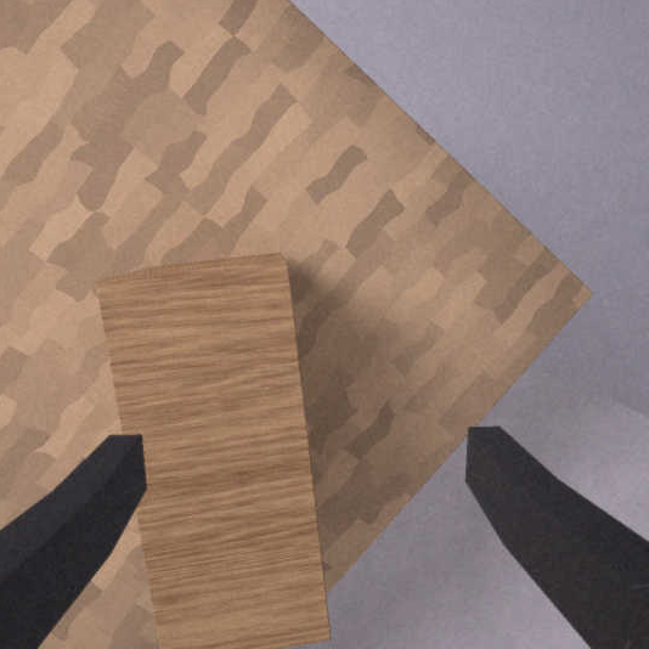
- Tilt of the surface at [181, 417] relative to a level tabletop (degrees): 0 deg
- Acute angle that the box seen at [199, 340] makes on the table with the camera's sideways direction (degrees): 84 deg
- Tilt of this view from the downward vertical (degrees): 12 deg
